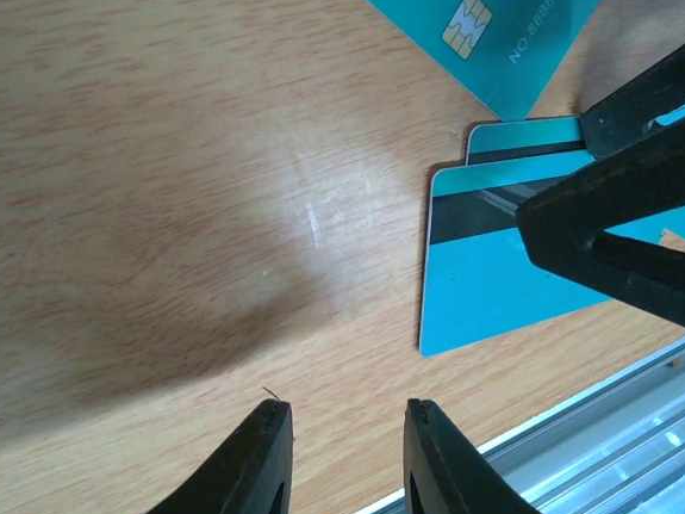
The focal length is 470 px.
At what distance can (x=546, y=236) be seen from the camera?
0.303 ft

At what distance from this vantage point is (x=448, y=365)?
14.1 centimetres

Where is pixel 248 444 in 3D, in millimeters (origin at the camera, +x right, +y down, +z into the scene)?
(-15, 29, 72)

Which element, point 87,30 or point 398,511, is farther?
point 398,511

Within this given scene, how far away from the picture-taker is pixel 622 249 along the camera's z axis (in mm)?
86

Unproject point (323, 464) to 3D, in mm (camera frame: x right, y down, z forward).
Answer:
(-6, 61, 135)

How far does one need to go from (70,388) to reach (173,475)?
0.036 meters

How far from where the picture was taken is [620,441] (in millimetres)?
211

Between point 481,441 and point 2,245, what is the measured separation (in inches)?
6.04

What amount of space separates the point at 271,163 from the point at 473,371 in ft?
0.310

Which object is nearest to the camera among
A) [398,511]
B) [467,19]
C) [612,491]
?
[467,19]

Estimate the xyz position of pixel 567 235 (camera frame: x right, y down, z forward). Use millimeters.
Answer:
(43, -4, 88)

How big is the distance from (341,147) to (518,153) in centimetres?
4.9

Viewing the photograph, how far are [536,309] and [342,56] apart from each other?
10.0 cm

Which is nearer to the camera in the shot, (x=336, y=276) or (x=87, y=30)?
(x=87, y=30)

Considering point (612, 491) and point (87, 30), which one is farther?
point (612, 491)

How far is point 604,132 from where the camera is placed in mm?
119

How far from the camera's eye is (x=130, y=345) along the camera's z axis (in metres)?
0.096

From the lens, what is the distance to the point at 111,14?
7.3 centimetres

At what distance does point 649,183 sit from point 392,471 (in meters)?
0.118

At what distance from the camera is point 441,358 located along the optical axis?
0.452ft

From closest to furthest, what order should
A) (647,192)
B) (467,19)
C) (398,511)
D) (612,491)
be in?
(647,192) → (467,19) → (398,511) → (612,491)

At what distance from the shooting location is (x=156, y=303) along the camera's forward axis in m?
0.095
